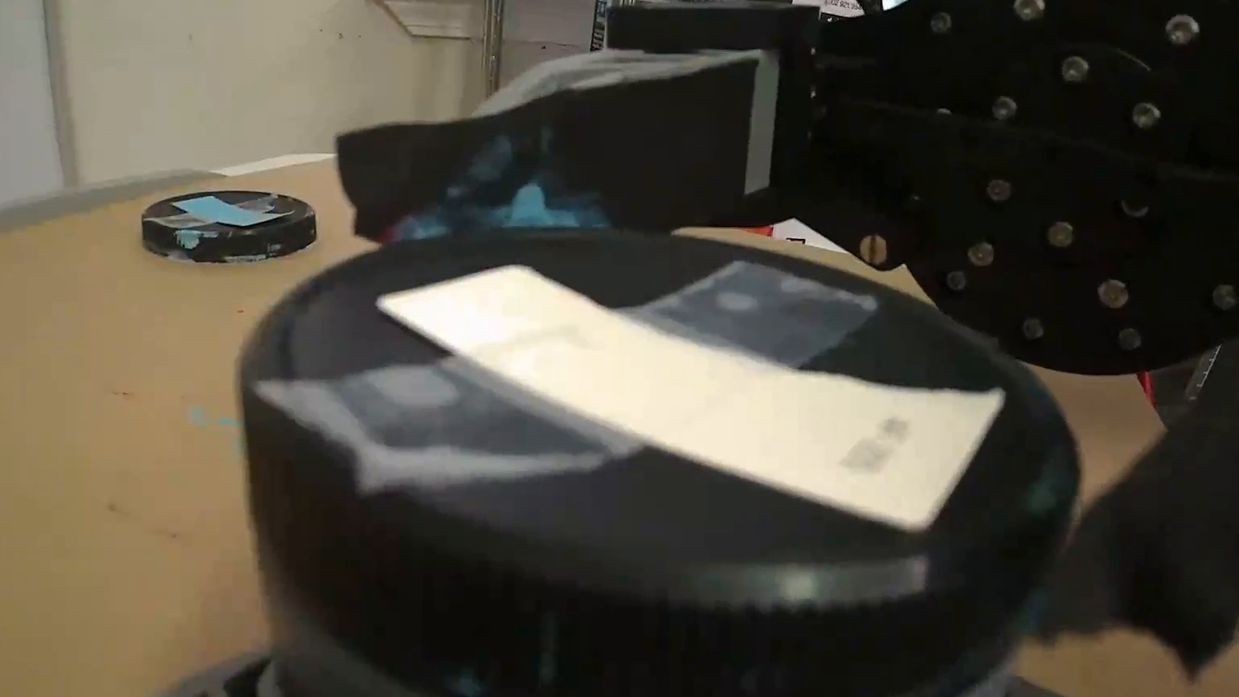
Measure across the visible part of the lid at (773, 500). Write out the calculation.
True size ~ 6.0 cm
Opposite edges: (247, 458), (1068, 524)
Size in pixels = sqrt((1068 - 247)**2 + (524 - 458)**2) = 824 px
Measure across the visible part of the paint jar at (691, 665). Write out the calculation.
True size ~ 5.9 cm
Opposite edges: (283, 695), (1014, 642)
Size in pixels = sqrt((1014 - 283)**2 + (695 - 642)**2) = 733 px
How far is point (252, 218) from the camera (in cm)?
31.8
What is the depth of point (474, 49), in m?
1.02
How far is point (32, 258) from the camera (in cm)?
27.4
